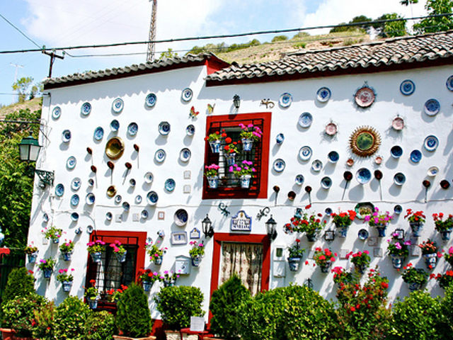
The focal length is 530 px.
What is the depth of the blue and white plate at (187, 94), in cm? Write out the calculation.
Edges: (187, 87), (187, 102)
Real size ≈ 35.7 cm
Apparent size = 102 - 87 = 15 px
Distance from the camera = focal length × real size / apparent size = 530 × 35.7 / 15 = 1261.4 cm
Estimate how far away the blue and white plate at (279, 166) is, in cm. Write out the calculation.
Edges: (279, 158), (279, 172)
Real size ≈ 32.0 cm
Apparent size = 172 - 158 = 14 px
Distance from the camera = focal length × real size / apparent size = 530 × 32.0 / 14 = 1211.4 cm
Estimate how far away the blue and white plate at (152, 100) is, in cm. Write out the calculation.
Edges: (151, 93), (151, 107)
Real size ≈ 37.3 cm
Apparent size = 107 - 93 = 14 px
Distance from the camera = focal length × real size / apparent size = 530 × 37.3 / 14 = 1412.1 cm
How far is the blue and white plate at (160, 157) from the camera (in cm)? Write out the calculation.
Edges: (160, 148), (160, 163)
Real size ≈ 36.1 cm
Apparent size = 163 - 148 = 15 px
Distance from the camera = focal length × real size / apparent size = 530 × 36.1 / 15 = 1275.5 cm
